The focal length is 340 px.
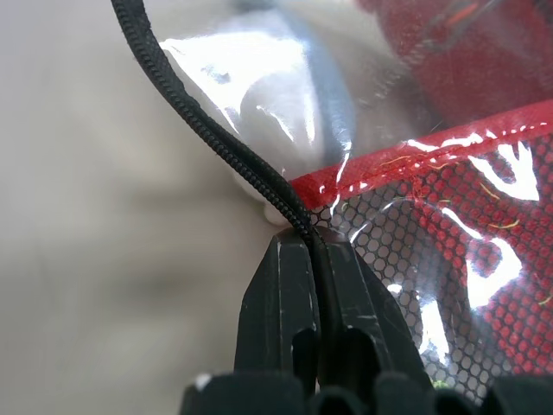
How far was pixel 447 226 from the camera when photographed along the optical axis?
0.111 meters

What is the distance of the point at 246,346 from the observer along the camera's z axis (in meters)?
0.059

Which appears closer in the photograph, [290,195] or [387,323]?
[387,323]

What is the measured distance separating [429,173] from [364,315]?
6.5cm

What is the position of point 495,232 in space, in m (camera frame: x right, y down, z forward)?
(0.076, 0.008, 0.117)

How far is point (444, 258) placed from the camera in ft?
0.362

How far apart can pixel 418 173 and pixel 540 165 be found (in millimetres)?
52

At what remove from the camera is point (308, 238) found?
0.274 ft

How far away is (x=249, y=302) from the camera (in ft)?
0.216

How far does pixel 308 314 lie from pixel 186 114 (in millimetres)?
53

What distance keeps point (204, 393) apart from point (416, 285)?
80 mm

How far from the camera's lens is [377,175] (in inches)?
4.09

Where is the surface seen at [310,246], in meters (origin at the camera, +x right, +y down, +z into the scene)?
(0.008, 0.009, 0.082)

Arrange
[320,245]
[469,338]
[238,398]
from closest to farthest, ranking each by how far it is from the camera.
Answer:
[238,398], [320,245], [469,338]

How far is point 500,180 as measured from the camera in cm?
11.8

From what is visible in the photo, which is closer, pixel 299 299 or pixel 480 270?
pixel 299 299

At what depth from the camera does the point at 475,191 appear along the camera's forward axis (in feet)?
0.376

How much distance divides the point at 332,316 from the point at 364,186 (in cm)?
4.9

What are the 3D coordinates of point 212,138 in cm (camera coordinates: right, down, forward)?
(-1.6, -1.7, 8.2)

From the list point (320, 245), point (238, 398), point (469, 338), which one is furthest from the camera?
point (469, 338)

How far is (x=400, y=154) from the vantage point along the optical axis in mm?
108
